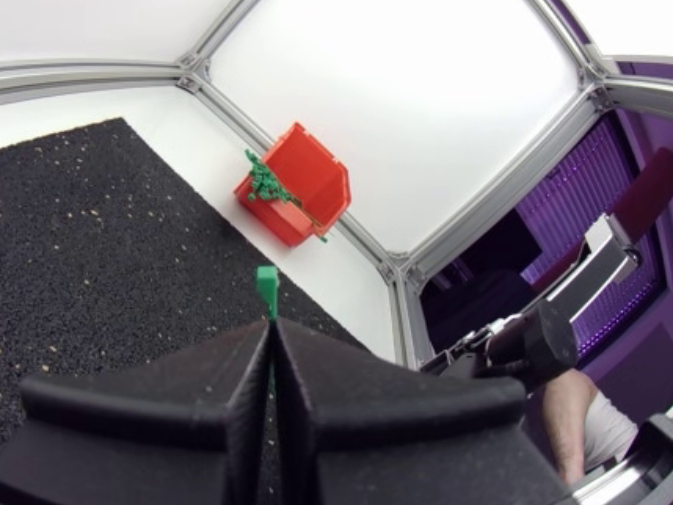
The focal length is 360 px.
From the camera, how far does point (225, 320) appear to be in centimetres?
33.4

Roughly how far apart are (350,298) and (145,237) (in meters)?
0.39

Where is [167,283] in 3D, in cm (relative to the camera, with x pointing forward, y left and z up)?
(30.1, 15.5, -3.0)

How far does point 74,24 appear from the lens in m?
0.30

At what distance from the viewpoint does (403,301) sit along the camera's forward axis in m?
0.75

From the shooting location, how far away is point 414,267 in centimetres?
85.9

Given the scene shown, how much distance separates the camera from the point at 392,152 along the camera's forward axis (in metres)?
0.79

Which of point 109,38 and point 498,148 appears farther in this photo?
point 498,148

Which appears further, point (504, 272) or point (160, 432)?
point (504, 272)

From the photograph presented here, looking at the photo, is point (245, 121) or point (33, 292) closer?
point (33, 292)

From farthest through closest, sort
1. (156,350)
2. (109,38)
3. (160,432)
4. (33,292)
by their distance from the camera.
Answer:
(109,38)
(156,350)
(33,292)
(160,432)

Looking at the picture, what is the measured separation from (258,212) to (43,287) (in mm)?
365

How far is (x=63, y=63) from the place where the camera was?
317 mm

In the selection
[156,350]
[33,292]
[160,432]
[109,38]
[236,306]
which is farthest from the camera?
[109,38]

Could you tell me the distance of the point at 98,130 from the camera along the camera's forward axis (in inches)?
13.40

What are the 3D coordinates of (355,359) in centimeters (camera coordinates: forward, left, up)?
(6.5, -0.4, -2.0)

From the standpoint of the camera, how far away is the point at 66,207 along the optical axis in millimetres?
247

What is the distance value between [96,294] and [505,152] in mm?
852

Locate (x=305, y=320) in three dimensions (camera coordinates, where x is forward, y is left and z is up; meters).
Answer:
(0.448, 0.039, -0.087)

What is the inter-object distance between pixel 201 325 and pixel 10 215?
19.7cm

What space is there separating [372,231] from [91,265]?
696 millimetres

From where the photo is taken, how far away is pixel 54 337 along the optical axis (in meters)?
0.18

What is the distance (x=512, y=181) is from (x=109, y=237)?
32.21 inches
